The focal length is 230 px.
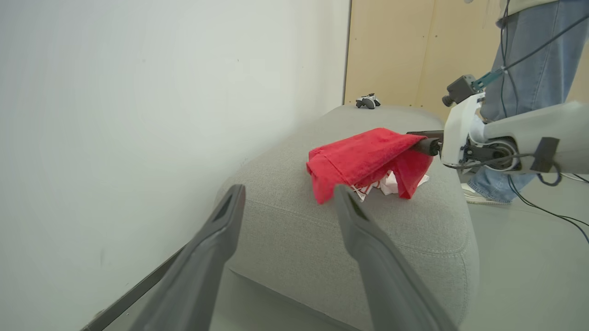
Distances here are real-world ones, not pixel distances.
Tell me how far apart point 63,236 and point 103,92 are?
0.329 m

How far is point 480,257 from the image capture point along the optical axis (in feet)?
2.379

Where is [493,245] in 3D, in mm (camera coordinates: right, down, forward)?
(716, 256, 768)

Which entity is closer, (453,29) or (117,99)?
(117,99)

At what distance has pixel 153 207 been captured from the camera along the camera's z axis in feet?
2.071

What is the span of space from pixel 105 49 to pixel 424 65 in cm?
203.9

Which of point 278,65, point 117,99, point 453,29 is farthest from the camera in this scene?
point 453,29

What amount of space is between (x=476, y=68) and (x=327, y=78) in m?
1.158

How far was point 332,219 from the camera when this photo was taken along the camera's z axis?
41.1 cm

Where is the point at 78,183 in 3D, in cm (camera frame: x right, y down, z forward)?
(-47.3, 1.8, 46.6)

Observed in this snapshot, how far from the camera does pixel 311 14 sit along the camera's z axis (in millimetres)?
1136

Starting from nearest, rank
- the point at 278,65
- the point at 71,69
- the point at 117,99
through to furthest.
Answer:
the point at 71,69
the point at 117,99
the point at 278,65

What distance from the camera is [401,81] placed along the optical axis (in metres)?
1.858

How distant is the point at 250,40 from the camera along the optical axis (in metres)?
0.797

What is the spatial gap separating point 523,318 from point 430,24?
1909 mm

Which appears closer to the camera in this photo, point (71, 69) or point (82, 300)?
point (71, 69)

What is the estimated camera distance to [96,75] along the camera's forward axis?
17.85 inches

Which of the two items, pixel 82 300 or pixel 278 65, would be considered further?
pixel 278 65

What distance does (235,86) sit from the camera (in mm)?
796

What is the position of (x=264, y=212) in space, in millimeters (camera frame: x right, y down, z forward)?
(-63, 79, 462)

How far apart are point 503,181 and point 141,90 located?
4.425 ft

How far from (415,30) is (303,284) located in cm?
203.1

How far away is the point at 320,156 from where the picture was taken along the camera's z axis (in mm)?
431
